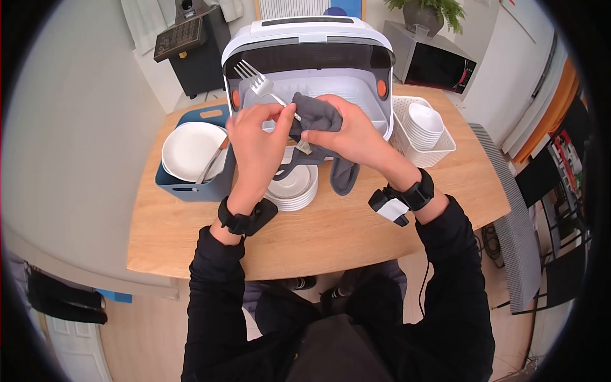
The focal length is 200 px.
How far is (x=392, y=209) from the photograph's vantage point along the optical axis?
25.2 cm

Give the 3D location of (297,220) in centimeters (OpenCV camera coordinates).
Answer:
(-0.3, 7.1, 39.9)

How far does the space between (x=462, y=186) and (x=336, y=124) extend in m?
0.45

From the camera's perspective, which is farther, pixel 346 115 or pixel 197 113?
pixel 197 113

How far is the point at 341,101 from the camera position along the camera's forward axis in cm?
23.2

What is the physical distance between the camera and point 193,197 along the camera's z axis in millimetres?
368

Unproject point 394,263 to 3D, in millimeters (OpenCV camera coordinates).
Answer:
(368, 298, 645)

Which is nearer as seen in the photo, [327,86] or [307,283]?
[327,86]

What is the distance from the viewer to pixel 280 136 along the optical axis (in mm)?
246

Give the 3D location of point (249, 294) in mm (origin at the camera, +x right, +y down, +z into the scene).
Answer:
(-165, 363, 569)

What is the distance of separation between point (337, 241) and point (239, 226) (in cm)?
19.8

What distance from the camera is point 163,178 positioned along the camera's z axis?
0.36 metres

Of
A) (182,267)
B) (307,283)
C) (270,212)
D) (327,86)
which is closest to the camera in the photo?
(270,212)

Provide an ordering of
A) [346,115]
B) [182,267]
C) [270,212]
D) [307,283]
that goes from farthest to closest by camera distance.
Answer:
1. [307,283]
2. [182,267]
3. [270,212]
4. [346,115]

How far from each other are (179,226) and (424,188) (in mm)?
487

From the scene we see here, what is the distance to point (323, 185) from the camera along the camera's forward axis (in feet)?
1.41

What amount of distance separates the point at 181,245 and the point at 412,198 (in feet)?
1.51

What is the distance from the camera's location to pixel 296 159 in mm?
293

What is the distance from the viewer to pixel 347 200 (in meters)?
0.41

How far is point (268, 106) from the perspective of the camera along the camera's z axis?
24.6cm

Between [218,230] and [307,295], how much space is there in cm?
92.9

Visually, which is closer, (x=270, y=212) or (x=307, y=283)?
(x=270, y=212)

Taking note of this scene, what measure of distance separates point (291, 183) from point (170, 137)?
32.8 centimetres
